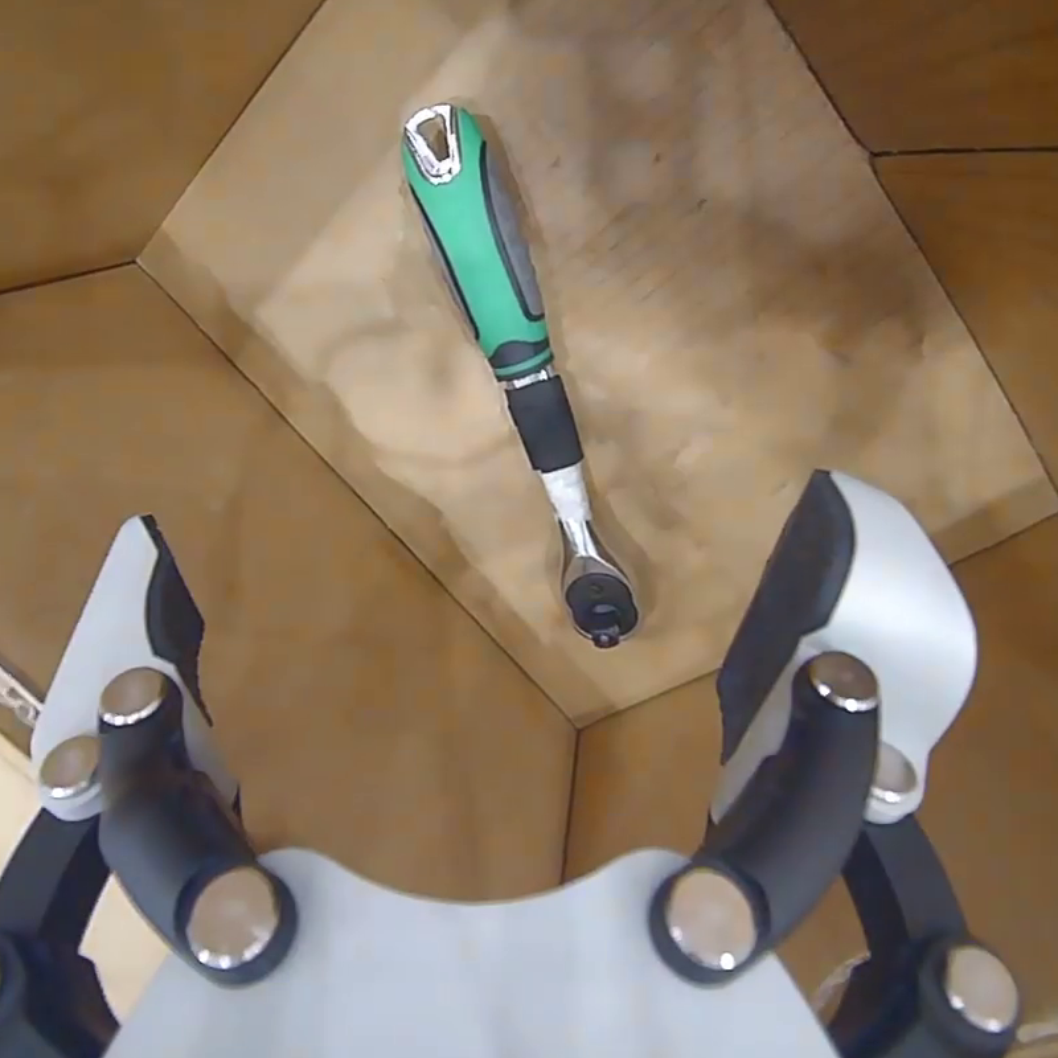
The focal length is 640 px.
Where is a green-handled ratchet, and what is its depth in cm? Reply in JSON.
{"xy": [466, 204], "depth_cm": 20.1}
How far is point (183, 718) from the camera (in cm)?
7.7
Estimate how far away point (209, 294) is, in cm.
25.3
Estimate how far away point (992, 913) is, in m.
0.15
